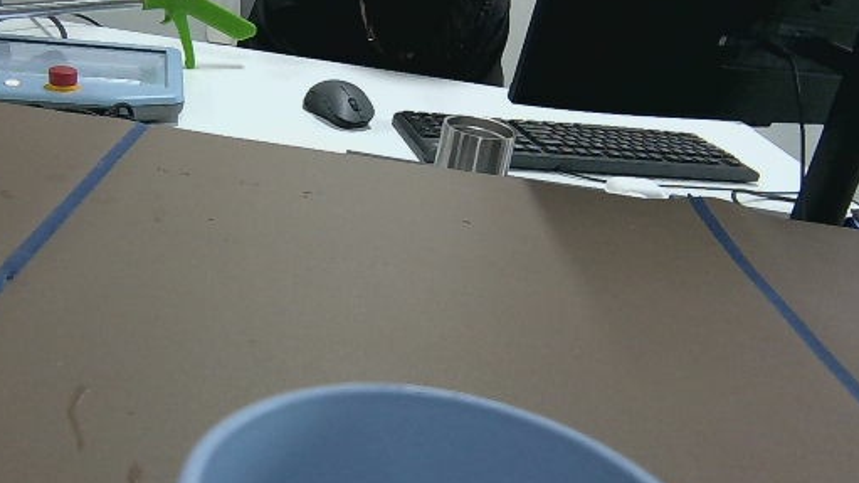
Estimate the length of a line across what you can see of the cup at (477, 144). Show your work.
Physical size ≈ 5.5 cm
Edge pixels: (440, 138), (511, 150)
Size in the image = sqrt((511 - 440)^2 + (150 - 138)^2) = 72 px
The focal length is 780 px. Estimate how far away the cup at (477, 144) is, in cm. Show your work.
Depth = focal length * physical size / size in the image = 780 * 5.5 / 72 = 59.6 cm
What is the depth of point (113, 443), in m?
0.27
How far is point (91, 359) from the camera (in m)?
0.31
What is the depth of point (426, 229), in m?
0.46
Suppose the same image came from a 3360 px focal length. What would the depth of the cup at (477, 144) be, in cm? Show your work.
Depth = focal length * physical size / size in the image = 3360 * 5.5 / 72 = 256.7 cm
